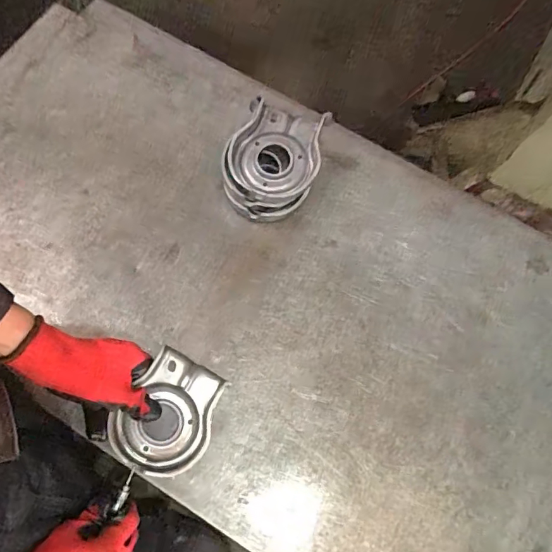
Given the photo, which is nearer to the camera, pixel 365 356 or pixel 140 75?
pixel 365 356

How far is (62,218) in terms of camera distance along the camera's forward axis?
55.6 cm

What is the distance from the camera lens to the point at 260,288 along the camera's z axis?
557mm

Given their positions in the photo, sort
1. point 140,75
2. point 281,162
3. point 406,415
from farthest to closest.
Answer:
point 140,75 → point 281,162 → point 406,415

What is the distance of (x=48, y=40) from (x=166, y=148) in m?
0.241

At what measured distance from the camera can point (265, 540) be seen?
1.479ft

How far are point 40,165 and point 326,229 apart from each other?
14.62 inches

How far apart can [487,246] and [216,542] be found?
948mm

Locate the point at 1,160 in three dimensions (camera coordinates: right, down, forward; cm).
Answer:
(-35.2, -14.5, 57.1)

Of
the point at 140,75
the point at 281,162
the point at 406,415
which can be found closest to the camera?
the point at 406,415

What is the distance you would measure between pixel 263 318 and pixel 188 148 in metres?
0.250

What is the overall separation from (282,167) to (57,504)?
1.447ft

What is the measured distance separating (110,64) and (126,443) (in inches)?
20.04

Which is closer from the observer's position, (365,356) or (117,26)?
(365,356)

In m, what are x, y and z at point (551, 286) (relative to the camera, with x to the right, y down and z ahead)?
(0.326, 0.018, 0.612)

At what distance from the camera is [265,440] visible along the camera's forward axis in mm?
489

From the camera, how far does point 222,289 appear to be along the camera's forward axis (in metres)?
0.550

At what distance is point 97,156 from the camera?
0.599m

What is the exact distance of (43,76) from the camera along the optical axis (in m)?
0.635

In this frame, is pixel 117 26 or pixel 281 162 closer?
pixel 281 162

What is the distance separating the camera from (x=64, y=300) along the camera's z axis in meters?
0.516

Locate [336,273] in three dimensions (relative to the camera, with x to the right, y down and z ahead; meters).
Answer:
(0.067, 0.000, 0.581)

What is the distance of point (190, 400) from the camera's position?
482mm
